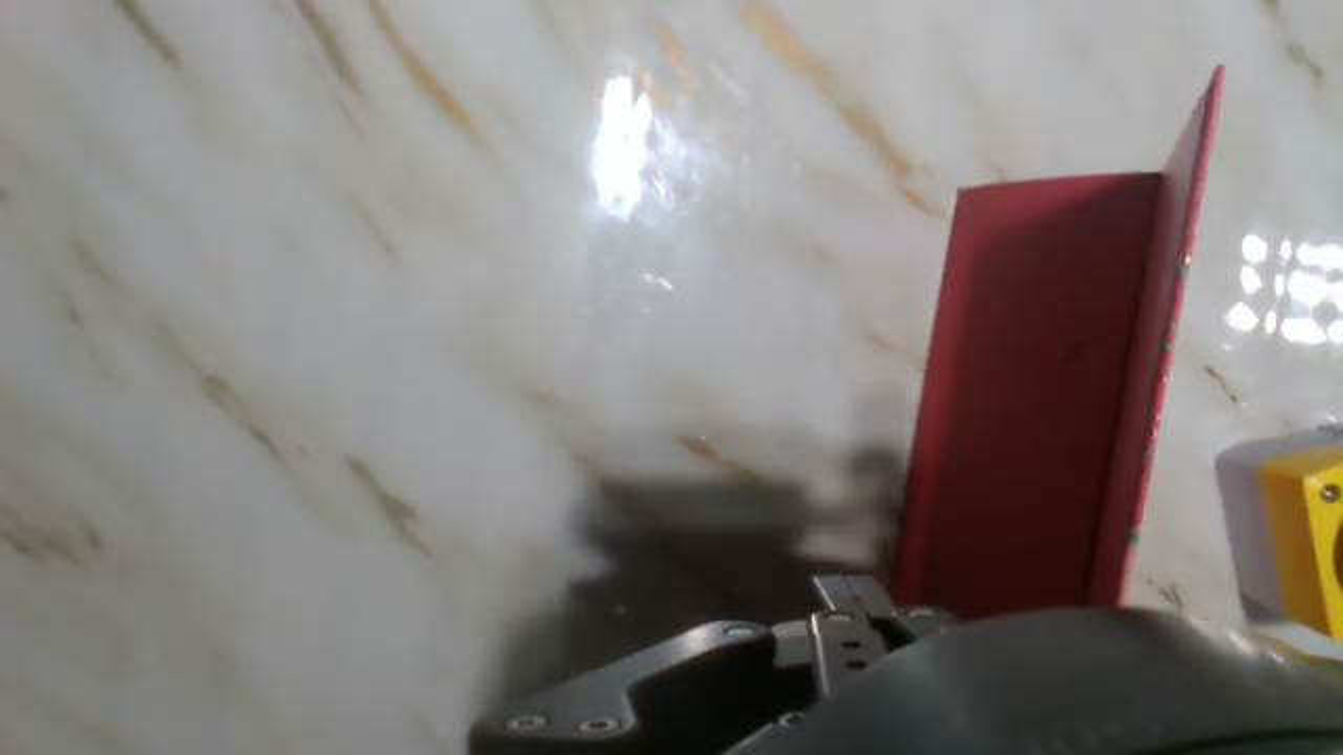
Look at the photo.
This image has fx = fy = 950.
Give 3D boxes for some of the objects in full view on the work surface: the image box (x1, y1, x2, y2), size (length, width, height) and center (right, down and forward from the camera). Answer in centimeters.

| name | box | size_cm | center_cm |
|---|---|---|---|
| red folded cardboard | [890, 69, 1223, 619] | [17.8, 4.1, 18.6] | [13.3, 1.5, 33.4] |

